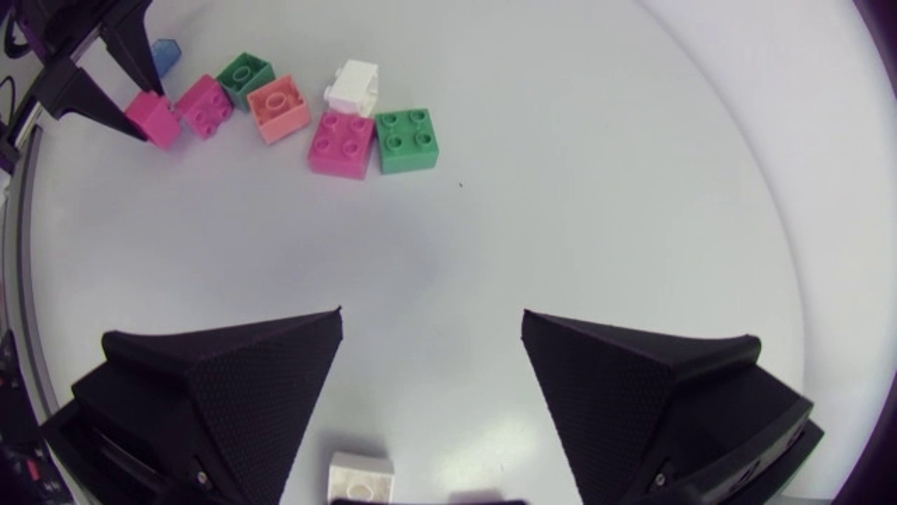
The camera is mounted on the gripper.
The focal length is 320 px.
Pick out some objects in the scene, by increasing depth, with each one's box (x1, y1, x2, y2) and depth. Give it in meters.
1. white toy brick: [327, 453, 394, 504]; 0.116 m
2. white toy brick: [324, 60, 378, 118]; 0.158 m
3. green toy brick: [216, 52, 275, 111]; 0.167 m
4. green toy brick: [376, 109, 439, 174]; 0.168 m

